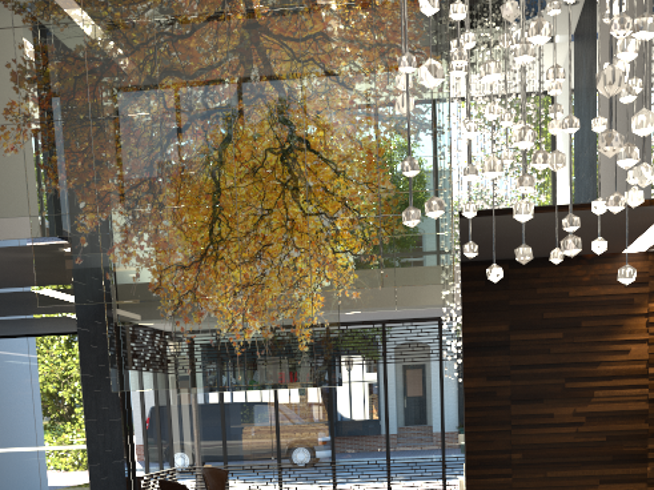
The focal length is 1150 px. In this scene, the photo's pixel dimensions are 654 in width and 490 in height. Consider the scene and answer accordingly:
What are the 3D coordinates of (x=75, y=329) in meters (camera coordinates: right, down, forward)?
(-3.69, 1.20, 17.35)

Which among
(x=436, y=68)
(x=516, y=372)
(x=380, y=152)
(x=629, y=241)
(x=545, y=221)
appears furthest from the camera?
(x=516, y=372)

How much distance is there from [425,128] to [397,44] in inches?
20.3

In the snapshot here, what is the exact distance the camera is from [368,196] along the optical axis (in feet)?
25.1

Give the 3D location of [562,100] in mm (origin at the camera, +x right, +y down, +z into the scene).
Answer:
(1602, -924, 8521)

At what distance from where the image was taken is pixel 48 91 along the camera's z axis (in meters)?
7.95

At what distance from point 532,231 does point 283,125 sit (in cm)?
272

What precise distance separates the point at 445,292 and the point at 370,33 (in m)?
1.77

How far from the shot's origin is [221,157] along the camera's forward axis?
25.5 feet

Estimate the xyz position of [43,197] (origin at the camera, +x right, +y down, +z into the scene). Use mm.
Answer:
(-1823, -279, 7873)

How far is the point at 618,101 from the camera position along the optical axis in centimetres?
848

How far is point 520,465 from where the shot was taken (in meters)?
11.1

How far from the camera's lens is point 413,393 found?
8.38 m

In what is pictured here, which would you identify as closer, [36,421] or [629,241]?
[629,241]

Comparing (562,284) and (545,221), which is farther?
(562,284)

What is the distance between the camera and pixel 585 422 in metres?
11.1

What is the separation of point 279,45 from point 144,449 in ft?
9.53

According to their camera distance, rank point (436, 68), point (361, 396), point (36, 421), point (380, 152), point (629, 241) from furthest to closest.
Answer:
point (36, 421)
point (629, 241)
point (361, 396)
point (380, 152)
point (436, 68)

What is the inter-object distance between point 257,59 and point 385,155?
0.98 metres

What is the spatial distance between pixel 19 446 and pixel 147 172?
445 inches

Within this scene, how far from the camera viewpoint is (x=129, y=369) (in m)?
7.68

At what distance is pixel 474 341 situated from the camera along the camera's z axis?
11.3 m

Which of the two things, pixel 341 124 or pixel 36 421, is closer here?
pixel 341 124
